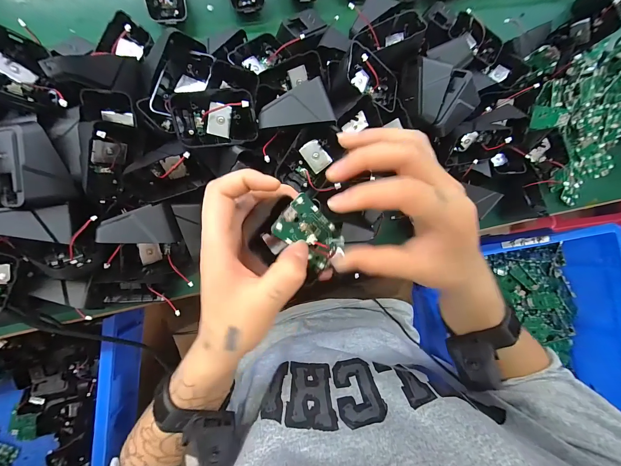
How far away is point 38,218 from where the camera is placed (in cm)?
24.0

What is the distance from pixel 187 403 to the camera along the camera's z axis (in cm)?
22.7

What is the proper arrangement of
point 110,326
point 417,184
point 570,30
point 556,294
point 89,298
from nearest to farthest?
point 417,184 < point 89,298 < point 570,30 < point 110,326 < point 556,294

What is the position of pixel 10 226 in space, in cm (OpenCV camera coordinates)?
(-24.1, -0.5, 22.5)

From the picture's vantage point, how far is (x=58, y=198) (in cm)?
24.5

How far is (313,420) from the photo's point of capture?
0.787 feet

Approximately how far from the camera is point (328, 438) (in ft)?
0.729

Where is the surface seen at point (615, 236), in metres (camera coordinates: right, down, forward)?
(0.600, 0.006, 0.552)

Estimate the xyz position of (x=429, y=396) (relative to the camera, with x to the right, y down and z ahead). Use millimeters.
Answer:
(99, 136, 233)

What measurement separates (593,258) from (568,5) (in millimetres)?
488

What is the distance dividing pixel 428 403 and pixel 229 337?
0.172 m

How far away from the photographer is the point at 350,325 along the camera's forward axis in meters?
0.389

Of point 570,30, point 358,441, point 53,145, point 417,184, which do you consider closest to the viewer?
point 417,184

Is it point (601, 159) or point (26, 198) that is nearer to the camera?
point (26, 198)

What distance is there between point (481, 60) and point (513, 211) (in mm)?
203

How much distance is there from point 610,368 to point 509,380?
1.816 ft

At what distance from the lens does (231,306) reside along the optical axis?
17.6 centimetres

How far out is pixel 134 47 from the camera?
31.0 centimetres

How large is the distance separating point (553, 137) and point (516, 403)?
318 mm

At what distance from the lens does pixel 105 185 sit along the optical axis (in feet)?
0.856

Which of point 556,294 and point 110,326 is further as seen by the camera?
point 556,294

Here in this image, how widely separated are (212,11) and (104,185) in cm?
25.7
